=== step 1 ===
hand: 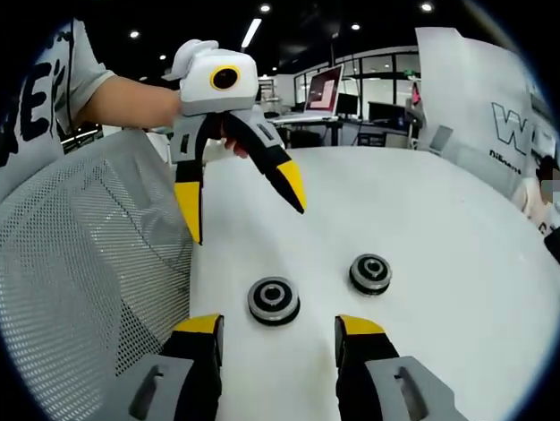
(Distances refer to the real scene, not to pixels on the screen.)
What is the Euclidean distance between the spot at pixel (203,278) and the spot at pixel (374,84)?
416.5 centimetres

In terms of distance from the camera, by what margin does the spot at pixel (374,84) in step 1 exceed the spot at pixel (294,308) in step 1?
267.7 centimetres

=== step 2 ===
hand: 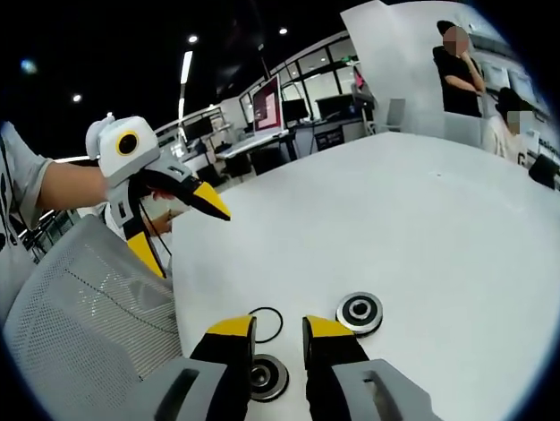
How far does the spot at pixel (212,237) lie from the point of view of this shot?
34.4 centimetres

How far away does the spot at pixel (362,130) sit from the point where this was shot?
200.9 centimetres

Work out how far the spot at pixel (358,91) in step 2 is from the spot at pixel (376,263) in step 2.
250.4 centimetres

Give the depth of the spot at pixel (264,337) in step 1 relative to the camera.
12.4 centimetres

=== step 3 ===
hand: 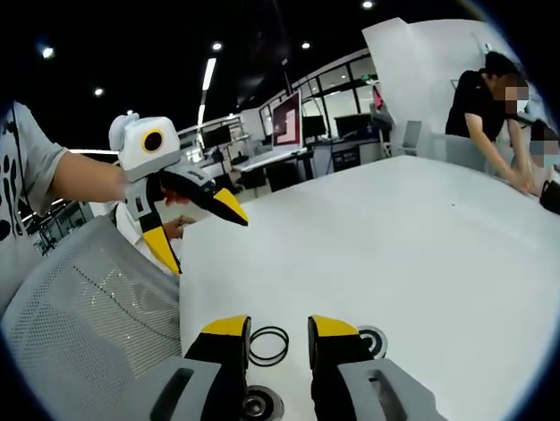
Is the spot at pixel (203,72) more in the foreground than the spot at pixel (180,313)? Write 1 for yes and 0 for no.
0

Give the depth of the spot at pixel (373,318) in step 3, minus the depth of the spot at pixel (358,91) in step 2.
-175.8 centimetres

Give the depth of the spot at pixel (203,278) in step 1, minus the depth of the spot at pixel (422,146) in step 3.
-125.0 centimetres

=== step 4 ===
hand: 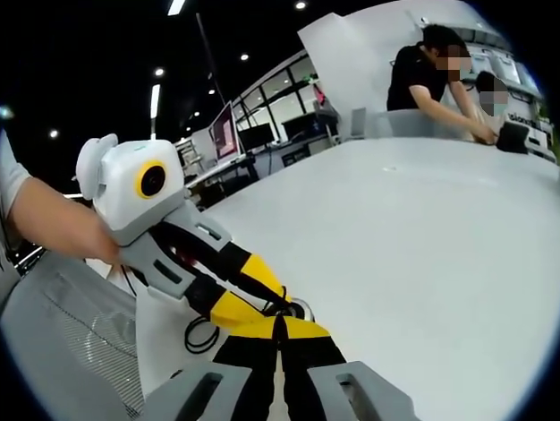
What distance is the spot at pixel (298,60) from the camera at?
266.3 centimetres

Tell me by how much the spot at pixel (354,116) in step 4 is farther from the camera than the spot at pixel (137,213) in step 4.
177.7 centimetres

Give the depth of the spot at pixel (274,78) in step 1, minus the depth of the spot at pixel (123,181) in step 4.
390.6 centimetres

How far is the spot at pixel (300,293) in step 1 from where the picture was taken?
15.9 centimetres

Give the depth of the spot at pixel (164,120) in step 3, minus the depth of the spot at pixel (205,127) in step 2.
-254.5 centimetres

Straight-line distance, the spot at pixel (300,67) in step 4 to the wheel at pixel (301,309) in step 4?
376.7 centimetres

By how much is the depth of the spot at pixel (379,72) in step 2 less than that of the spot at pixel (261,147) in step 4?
97.4 centimetres

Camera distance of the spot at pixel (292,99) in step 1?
425.2 centimetres

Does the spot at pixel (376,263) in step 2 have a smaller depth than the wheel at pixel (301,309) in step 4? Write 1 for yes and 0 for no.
0

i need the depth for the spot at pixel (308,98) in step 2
350.8 centimetres

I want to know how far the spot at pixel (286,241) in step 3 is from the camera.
33.4 centimetres

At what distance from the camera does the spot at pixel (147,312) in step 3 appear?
19.1 centimetres

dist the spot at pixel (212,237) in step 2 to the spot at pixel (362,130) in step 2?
226.3 centimetres

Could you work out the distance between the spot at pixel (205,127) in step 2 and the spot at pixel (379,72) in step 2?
260.7 centimetres

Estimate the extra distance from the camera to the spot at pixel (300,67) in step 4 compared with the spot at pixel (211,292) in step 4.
262.5 centimetres

